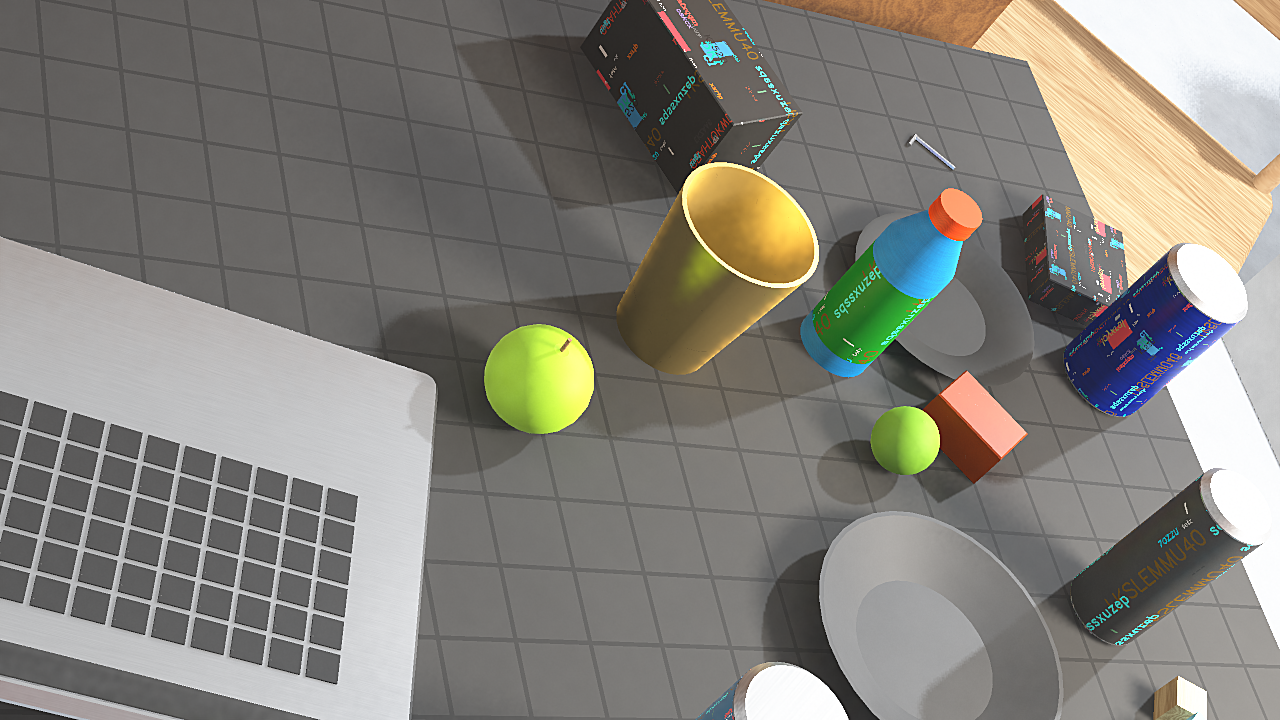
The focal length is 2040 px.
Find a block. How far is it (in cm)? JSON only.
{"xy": [973, 426], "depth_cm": 129.0}
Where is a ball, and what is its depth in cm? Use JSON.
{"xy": [905, 440], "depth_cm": 124.4}
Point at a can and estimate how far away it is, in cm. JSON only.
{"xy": [1155, 329], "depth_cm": 135.4}
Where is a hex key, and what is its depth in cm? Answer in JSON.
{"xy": [930, 150], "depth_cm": 149.8}
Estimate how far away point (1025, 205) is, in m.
1.519
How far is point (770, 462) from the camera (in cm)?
122.8
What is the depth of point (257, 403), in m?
1.053
